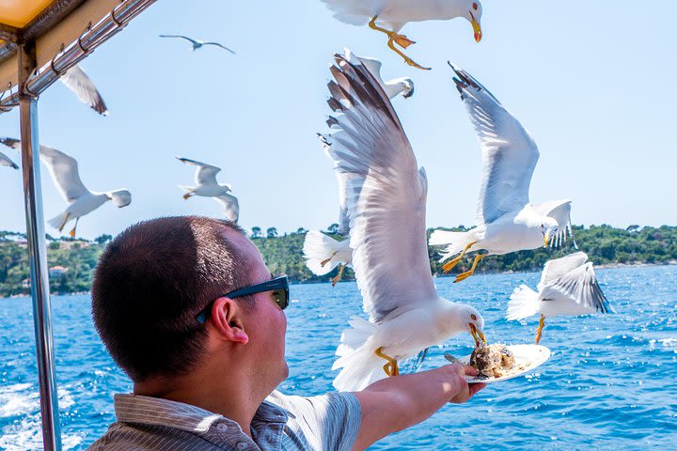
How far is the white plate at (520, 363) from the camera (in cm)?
100.1
